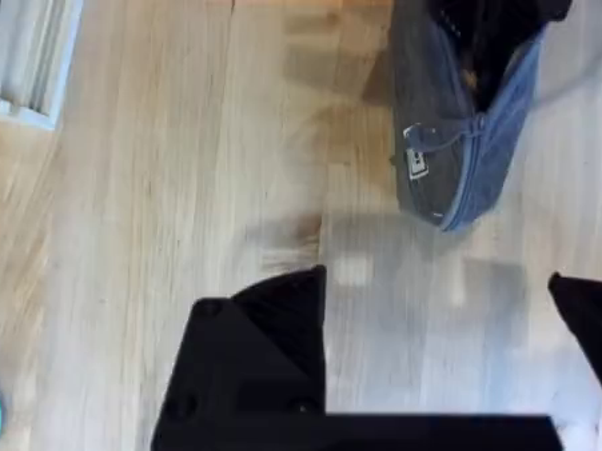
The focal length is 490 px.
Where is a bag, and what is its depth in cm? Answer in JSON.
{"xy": [455, 139], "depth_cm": 30.2}
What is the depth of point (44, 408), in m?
0.42
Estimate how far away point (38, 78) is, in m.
0.41
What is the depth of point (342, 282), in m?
0.40
